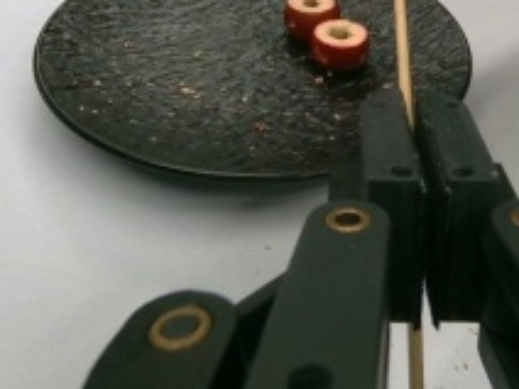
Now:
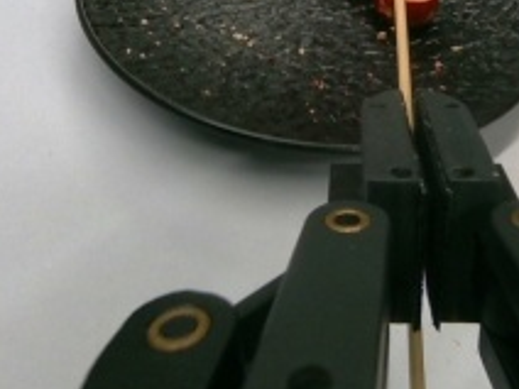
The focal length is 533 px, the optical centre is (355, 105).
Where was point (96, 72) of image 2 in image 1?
[54, 132]
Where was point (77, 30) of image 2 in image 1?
[35, 95]
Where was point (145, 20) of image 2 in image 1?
[99, 82]
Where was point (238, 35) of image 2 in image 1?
[186, 89]
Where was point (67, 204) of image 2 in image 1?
[24, 250]
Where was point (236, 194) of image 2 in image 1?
[183, 229]
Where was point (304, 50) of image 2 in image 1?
[247, 98]
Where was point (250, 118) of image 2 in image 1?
[193, 158]
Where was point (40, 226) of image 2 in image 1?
out of view
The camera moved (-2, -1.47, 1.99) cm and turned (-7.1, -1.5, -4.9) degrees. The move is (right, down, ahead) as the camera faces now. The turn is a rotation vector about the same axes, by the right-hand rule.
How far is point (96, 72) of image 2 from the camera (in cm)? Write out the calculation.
Same point in image 1: (54, 132)
Lens distortion: small
Corrected for the turn = (54, 132) rotated by (7.1, 1.5, 4.9) degrees = (73, 41)
Parallax in y = 41 - 72 = -31 px
Pixels from centre = 41 - 105 = -64 px
Depth = (focal length · move down - pixels from centre · move ahead) / parallax = (533 · (-1.47) - (-64) · 1.99) / (-31) = (-783.51 - (-127.36)) / (-31) = -656.15 / (-31) = 21.2 cm
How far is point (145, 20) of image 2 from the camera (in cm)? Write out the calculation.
Same point in image 1: (99, 82)
Lens distortion: small
Corrected for the turn = (99, 82) rotated by (7.1, 1.5, 4.9) degrees = (118, -6)
Parallax in x = 118 - 145 = -27 px
Pixels from centre = 118 - 355 = -237 px
Depth = (focal length · move right - pixels from centre · move ahead) / parallax = (533 · (-2) - (-237) · 1.99) / (-27) = (-1066 - (-471.63)) / (-27) = -594.37 / (-27) = 22.0 cm
